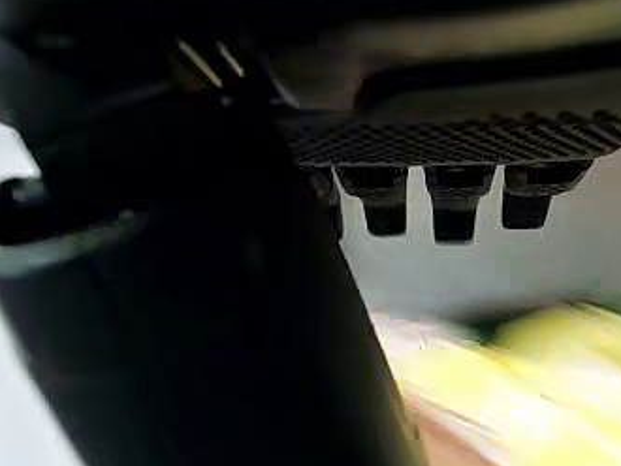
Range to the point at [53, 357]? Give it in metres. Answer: 0.060 meters
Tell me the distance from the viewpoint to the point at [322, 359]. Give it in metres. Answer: 0.063 meters
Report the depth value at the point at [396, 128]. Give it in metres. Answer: 0.075 meters
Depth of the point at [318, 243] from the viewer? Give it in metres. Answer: 0.067 meters
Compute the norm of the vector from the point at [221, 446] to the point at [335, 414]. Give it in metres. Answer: 0.013 meters
